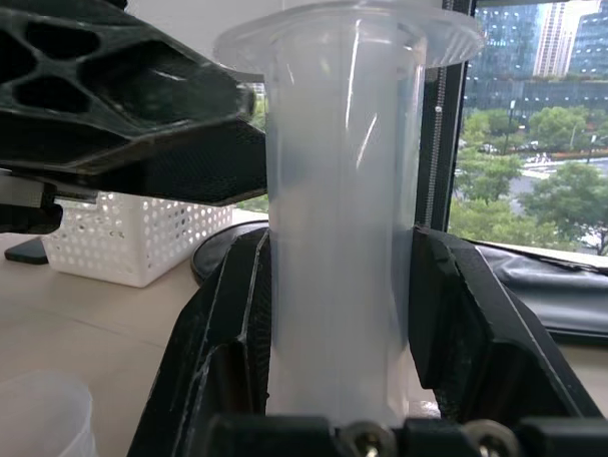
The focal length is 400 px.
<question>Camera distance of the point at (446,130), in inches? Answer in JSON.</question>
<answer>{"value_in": 26.4}</answer>
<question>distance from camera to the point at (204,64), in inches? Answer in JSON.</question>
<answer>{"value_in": 2.7}</answer>
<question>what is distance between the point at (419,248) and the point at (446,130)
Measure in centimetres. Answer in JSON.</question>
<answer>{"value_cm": 64.9}</answer>
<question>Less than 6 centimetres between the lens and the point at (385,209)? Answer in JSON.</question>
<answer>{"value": false}</answer>
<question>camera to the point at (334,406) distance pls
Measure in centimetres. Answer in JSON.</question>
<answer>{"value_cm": 8.7}</answer>
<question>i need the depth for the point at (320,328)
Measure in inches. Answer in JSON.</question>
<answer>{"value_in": 3.3}</answer>
